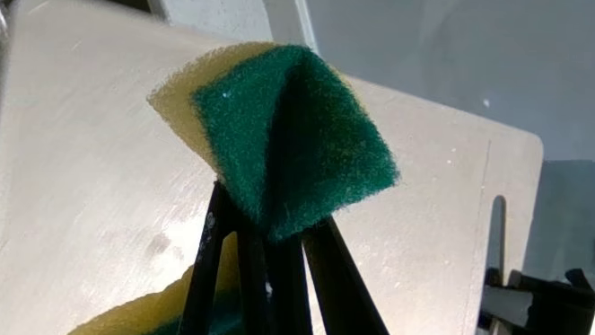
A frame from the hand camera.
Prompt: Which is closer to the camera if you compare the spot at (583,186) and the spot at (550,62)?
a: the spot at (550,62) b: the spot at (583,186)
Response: a

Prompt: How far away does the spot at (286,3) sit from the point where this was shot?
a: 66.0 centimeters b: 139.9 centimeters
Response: a

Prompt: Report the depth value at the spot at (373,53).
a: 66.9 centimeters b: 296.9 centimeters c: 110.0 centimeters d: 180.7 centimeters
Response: a

